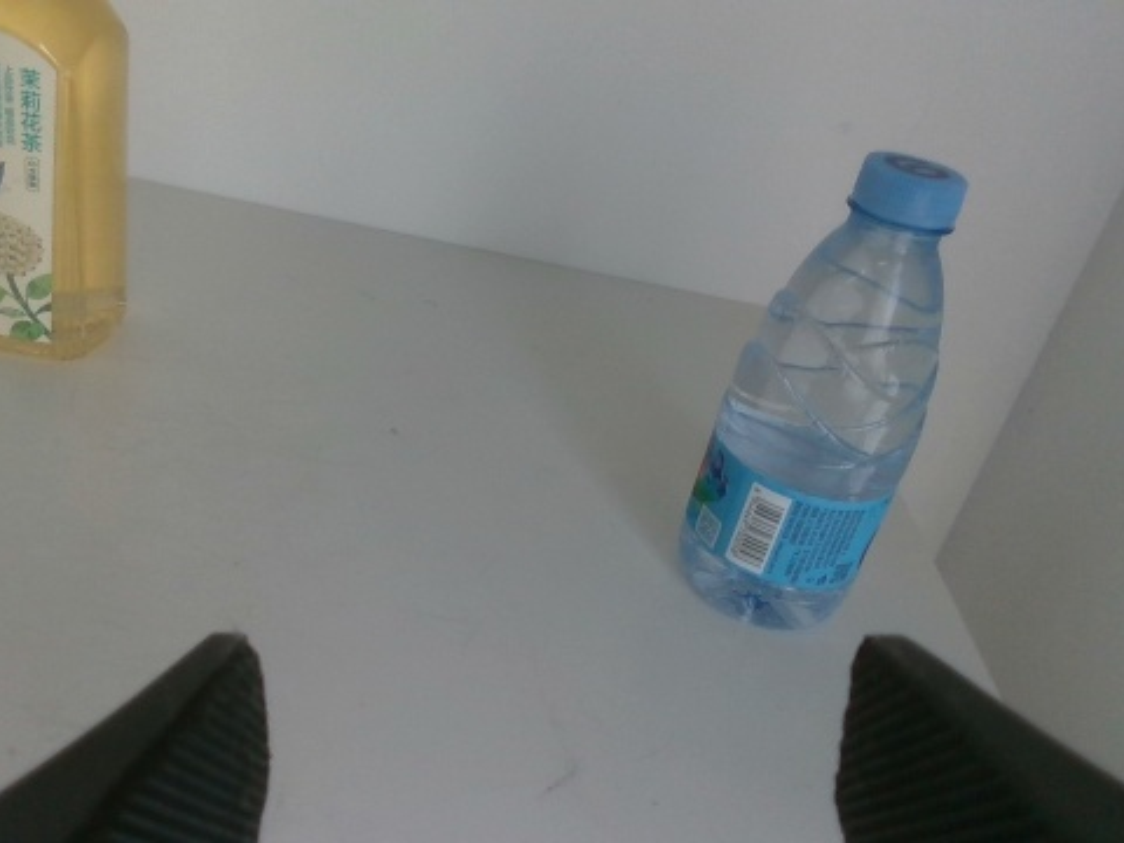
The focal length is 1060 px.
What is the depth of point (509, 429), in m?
0.477
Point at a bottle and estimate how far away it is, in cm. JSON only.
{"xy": [837, 371], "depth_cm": 34.3}
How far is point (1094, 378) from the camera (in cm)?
60.9
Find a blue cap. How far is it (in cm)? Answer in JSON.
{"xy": [909, 188], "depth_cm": 31.6}
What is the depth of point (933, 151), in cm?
59.9
